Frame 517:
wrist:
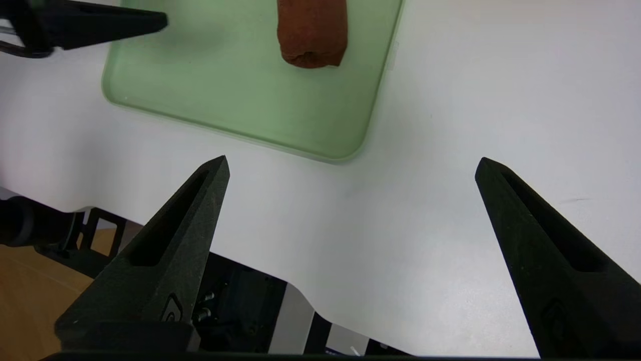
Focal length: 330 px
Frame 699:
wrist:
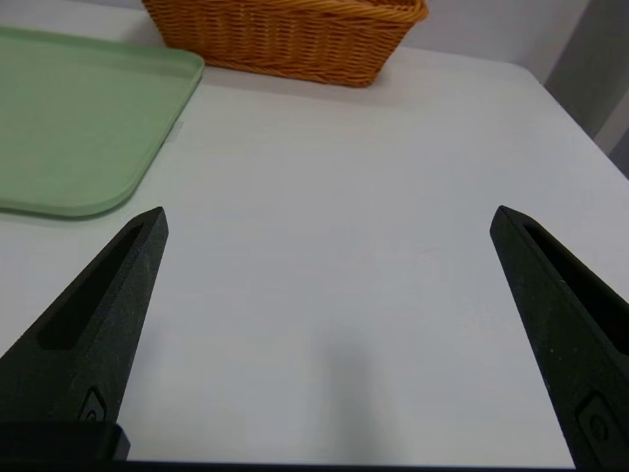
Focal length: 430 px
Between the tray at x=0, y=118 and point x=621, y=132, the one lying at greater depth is point x=621, y=132.
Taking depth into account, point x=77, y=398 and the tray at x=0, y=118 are 34.7 cm apart.
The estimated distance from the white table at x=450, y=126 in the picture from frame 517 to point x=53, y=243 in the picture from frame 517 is 69.9 cm.
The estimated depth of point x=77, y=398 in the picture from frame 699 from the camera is 6.6 cm.
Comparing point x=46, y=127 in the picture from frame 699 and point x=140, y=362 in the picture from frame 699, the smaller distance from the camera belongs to point x=140, y=362 in the picture from frame 699.
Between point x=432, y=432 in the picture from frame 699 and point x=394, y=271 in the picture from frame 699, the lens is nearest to point x=432, y=432 in the picture from frame 699.
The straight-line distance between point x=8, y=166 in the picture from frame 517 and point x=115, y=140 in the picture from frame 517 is 21.3 cm.
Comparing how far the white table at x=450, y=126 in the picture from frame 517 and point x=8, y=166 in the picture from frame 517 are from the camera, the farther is point x=8, y=166 in the picture from frame 517.
